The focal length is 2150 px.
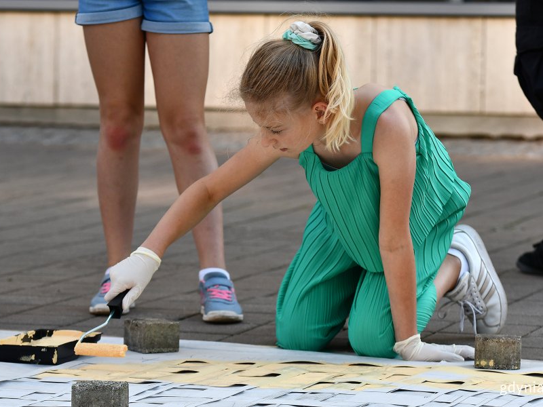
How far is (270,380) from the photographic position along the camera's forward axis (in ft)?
17.0

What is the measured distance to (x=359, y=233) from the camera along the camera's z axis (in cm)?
596

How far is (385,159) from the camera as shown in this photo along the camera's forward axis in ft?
18.3

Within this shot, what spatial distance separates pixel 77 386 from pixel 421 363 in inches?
58.9

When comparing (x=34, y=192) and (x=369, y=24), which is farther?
(x=369, y=24)

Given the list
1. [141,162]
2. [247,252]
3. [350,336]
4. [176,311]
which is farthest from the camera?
[141,162]

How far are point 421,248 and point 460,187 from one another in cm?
27

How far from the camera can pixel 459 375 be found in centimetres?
528

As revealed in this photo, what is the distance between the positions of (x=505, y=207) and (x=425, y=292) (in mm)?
5523

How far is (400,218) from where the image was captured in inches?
221

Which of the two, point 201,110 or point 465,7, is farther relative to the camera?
point 465,7

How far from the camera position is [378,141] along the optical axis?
5605 mm

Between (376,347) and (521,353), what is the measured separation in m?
0.45

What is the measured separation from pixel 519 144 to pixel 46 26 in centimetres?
443

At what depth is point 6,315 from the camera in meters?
6.97

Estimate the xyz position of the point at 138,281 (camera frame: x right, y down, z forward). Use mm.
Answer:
(-344, 202, 5532)

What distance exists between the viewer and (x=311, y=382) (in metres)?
5.14

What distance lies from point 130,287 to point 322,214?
1.22 metres

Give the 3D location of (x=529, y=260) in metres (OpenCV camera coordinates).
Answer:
(1.01, 0.22, 8.39)

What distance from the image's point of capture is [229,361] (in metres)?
5.66

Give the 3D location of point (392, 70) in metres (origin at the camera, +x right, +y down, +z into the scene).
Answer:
(1.02, -1.12, 18.05)

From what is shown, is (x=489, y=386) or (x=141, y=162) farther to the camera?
(x=141, y=162)

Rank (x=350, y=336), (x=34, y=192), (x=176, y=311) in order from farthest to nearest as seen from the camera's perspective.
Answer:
(x=34, y=192), (x=176, y=311), (x=350, y=336)
